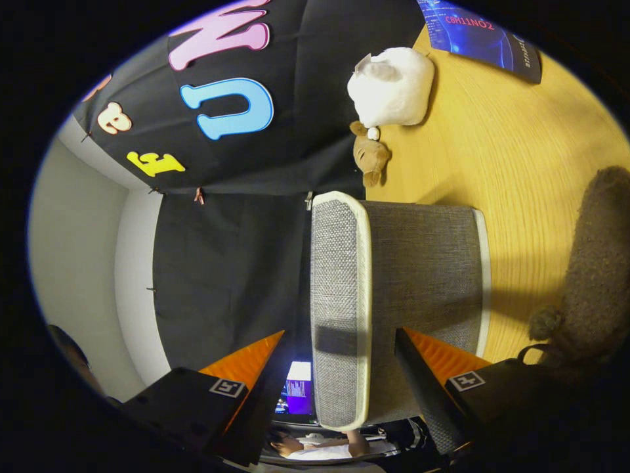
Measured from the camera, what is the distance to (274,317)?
3.549ft

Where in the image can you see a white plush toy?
(394, 85)

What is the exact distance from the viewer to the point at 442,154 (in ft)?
0.813

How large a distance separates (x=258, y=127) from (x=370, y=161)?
1.514 feet

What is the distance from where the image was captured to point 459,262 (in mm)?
169

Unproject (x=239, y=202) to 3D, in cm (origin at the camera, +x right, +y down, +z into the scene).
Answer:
(-45.5, -23.7, 122.7)

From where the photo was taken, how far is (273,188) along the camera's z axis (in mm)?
1152

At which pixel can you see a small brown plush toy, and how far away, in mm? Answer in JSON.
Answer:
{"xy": [371, 157], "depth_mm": 474}

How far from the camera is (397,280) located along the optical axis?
16.2 cm

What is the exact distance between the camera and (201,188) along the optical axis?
1278 millimetres

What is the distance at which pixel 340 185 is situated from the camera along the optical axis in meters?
1.046

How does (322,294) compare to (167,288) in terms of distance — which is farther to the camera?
(167,288)

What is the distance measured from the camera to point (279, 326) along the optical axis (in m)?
1.071

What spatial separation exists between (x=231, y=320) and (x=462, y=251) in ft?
4.140

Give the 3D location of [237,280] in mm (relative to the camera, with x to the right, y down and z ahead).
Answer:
(-449, 277, 1151)

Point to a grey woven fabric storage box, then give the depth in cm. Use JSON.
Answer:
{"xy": [417, 289], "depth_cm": 16.2}

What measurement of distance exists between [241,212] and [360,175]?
713mm

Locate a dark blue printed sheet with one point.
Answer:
(482,35)

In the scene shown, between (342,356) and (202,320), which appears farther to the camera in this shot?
(202,320)

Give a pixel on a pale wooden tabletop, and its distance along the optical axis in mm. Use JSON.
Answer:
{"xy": [510, 171], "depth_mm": 129}

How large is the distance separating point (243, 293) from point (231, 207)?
57.7 cm

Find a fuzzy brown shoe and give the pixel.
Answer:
[608,263]
